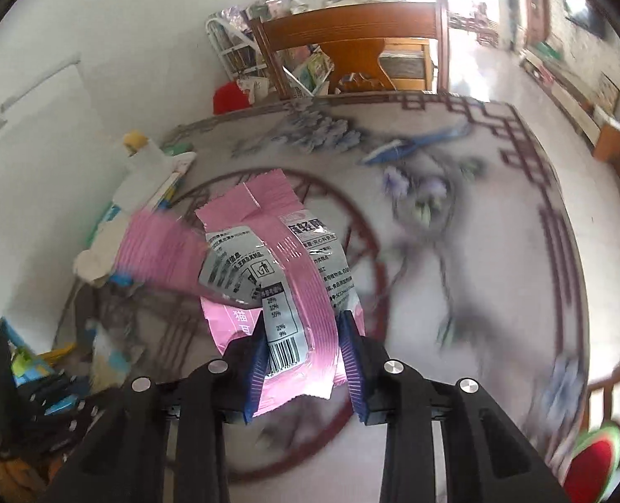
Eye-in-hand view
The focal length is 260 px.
Prompt: Checking: how far is the spot at pixel (x=325, y=39) from my camera right now? Give it in inches. Tell me briefly.
Response: 15.5 in, roughly.

Prompt: What's the camera's distance to the pink wrapper at pixel (x=263, y=242)? Give it in inches. Tell me briefly.
Response: That's 4.8 in.

Prompt: does the spot at pixel (x=278, y=267) sit closer to the lens than the spot at pixel (x=125, y=71) does
(Y/N)
Response: Y

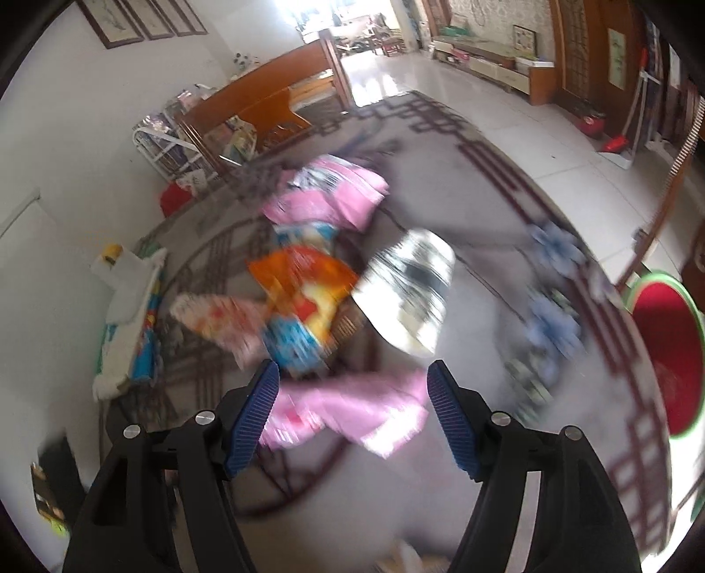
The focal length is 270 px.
Prompt: Checking: how far is the pink bag at pixel (x=348, y=410) from my camera right now? Give it in inches. Tell me briefly.
Response: 7.1 in, roughly.

Prompt: What's the camera's distance to the white-black bag at pixel (x=410, y=287)? Give it in inches. Tell me briefly.
Response: That's 8.4 in.

Prompt: does the orange bag at pixel (x=304, y=287) sit closer to the lens than the spot at pixel (x=120, y=283) does
(Y/N)
Response: Y

